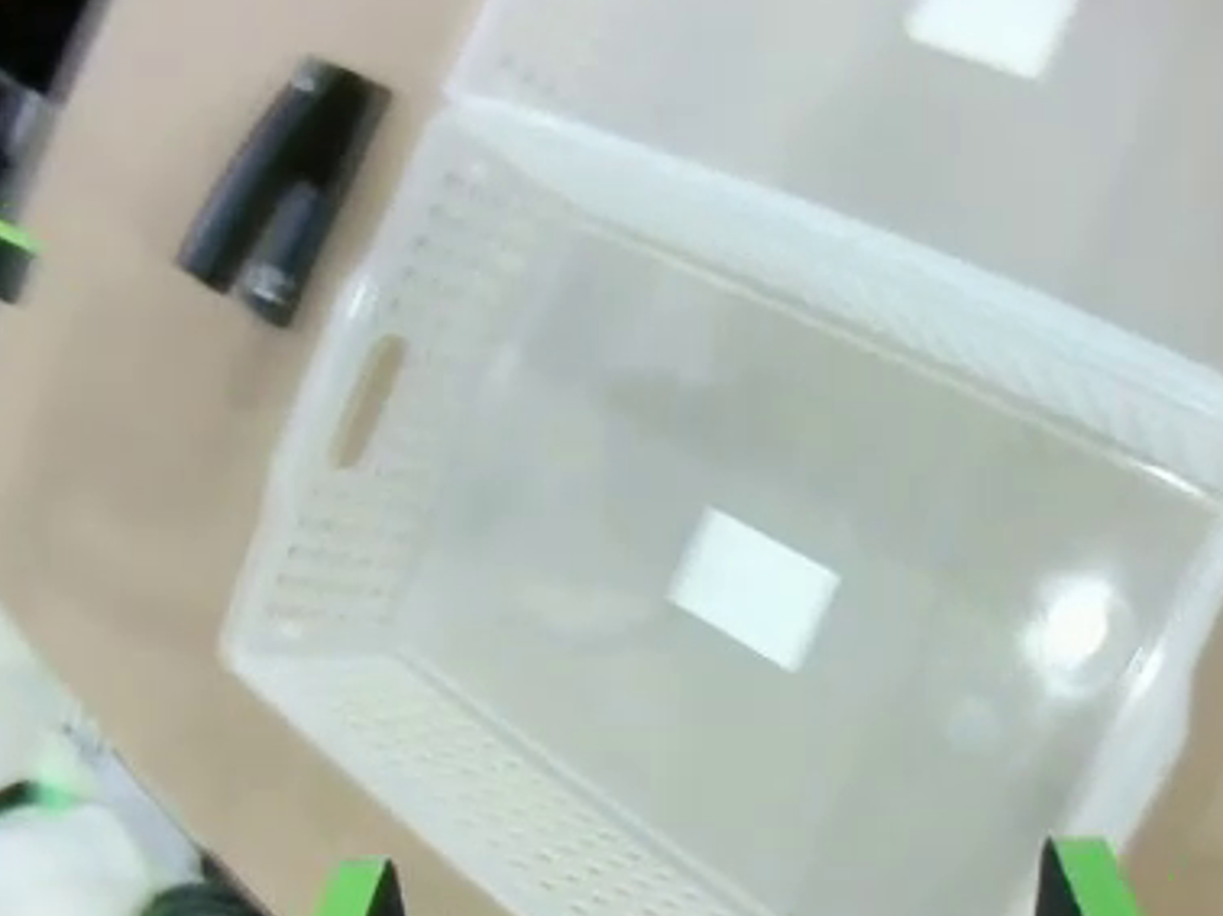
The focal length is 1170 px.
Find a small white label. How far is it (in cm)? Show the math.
Pixel: (742, 580)
Endpoints: (728, 633), (778, 543)
Size in the image = sqrt((778 - 728)**2 + (633 - 543)**2) = 103 px
Actual size ~ 3.4 cm
Depth = focal length * actual size / size in the image = 1170 * 3.4 / 103 = 38.6 cm
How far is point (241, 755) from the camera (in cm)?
50.2
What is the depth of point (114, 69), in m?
0.617
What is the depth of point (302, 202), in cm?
49.0
